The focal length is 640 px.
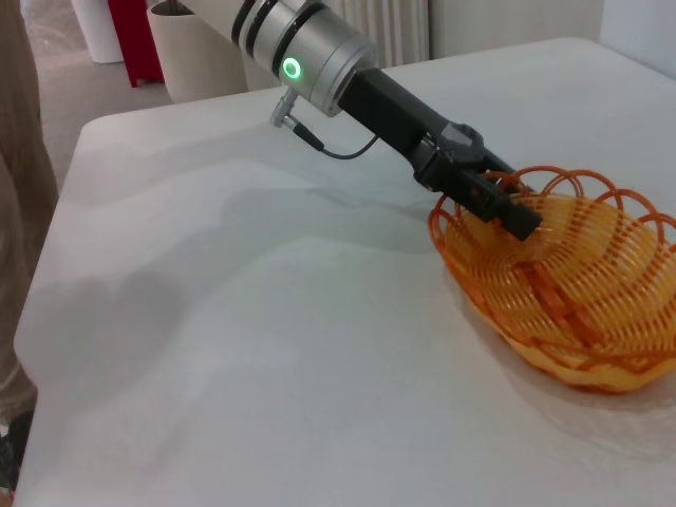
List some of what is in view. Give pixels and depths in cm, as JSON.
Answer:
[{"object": "basket", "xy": [576, 286], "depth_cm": 37.0}]

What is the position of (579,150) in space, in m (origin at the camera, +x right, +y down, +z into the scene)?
(0.190, -0.085, 0.522)

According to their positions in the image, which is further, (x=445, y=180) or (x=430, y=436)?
(x=445, y=180)

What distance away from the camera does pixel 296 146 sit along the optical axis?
0.587 meters

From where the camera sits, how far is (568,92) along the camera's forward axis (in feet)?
2.055

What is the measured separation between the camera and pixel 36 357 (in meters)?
0.372

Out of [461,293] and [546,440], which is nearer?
[546,440]

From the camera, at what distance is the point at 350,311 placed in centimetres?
37.9

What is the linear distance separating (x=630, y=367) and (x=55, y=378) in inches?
11.52

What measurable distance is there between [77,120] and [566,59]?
2.072 metres

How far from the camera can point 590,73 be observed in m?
0.662

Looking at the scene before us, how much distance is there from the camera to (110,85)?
2672mm

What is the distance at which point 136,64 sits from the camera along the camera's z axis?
2.546m

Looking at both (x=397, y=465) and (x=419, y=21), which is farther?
(x=419, y=21)

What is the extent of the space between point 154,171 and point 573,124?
371mm

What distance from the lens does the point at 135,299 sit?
0.410 metres

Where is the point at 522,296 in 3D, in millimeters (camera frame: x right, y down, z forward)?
(102, 24, 369)

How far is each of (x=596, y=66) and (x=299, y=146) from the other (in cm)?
33.4
